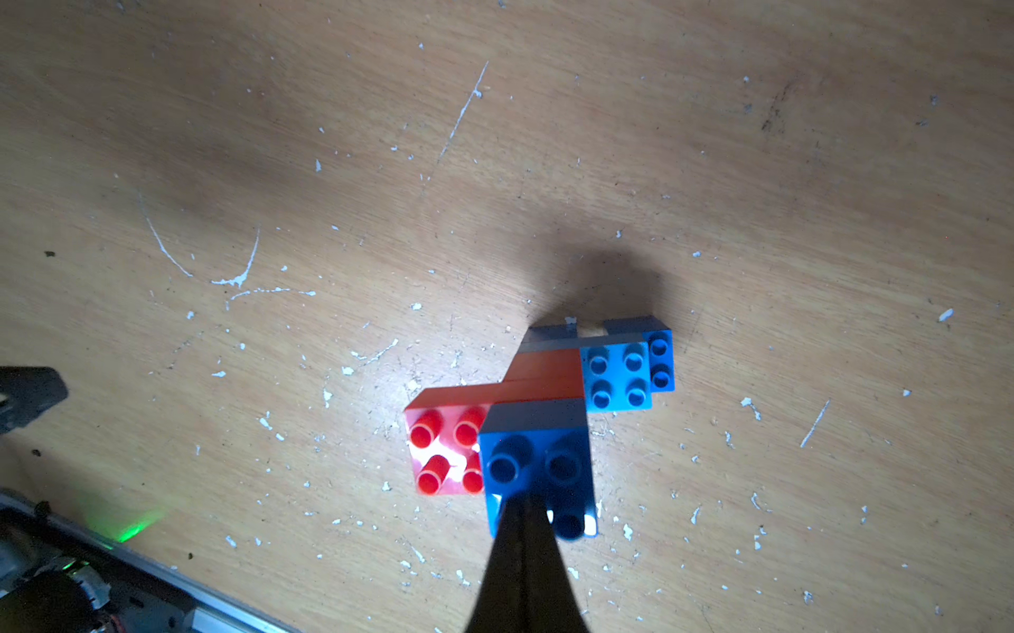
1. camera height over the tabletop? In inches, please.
About 8.8 inches.
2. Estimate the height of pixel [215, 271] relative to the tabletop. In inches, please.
About 0.0 inches.
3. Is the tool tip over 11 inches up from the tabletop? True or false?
False.
